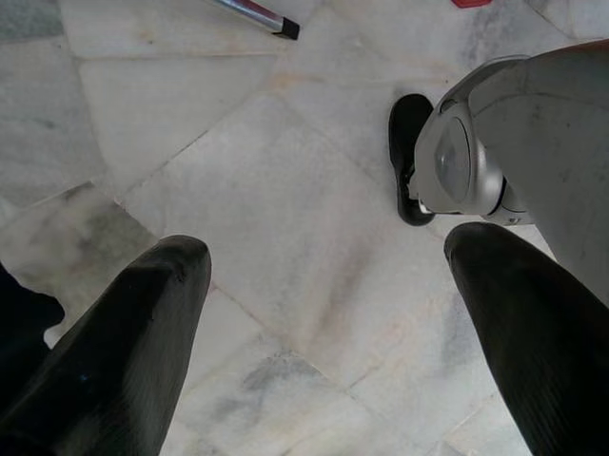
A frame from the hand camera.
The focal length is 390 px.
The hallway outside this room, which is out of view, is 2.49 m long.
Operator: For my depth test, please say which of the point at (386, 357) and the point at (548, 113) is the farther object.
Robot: I'd go with the point at (386, 357).
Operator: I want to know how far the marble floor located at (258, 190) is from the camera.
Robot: 23.7 inches from the camera.
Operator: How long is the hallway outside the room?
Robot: 2.49 m
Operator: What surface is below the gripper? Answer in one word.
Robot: Floor
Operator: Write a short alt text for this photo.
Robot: Two dark gripper fingers reach over a pale stone floor, with a grey and silver device at the right.
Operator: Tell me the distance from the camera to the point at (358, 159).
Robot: The point at (358, 159) sits about 22.9 inches away.
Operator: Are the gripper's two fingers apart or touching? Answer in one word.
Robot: Apart
